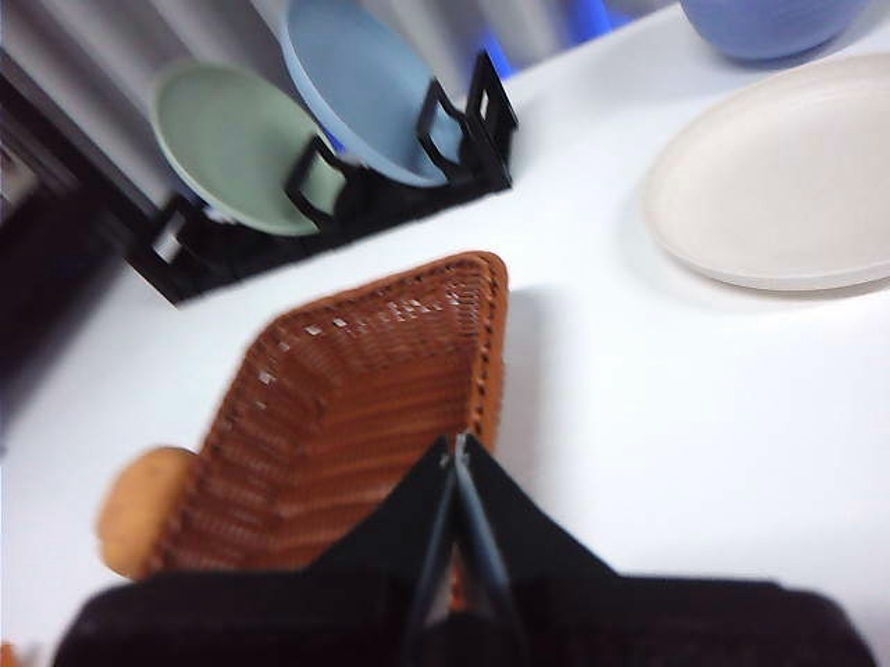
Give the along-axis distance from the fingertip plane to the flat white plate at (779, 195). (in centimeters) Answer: approximately 27.7 centimeters
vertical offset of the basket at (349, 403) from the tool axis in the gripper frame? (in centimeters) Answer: 12.9 centimeters down
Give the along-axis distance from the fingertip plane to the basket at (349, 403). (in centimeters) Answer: approximately 27.7 centimeters
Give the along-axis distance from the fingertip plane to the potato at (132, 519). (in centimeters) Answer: approximately 20.7 centimeters
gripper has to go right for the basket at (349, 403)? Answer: no
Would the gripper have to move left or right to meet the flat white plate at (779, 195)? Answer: right
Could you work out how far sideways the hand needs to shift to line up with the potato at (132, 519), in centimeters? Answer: 19.4 centimeters to the left
